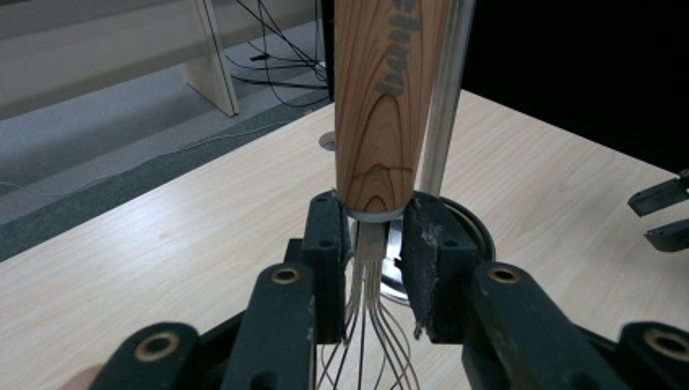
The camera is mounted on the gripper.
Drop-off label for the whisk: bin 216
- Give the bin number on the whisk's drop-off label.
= The whisk's drop-off label says bin 216.
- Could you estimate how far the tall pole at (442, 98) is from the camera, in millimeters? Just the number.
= 248
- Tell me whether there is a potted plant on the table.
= No, there isn't.
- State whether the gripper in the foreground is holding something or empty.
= Holding something
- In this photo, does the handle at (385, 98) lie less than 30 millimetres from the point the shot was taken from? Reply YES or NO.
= NO
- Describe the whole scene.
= A black robot gripper holds a whisk with a wooden handle and thin wires above a light wood-grain table. Behind it are a metal rod and a round, shiny object, and part of another dark gripper shows at the right edge. Beyond the table there is a grey floor with loose black cables and pale furniture panels.
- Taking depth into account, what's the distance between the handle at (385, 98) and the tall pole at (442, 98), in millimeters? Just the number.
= 187
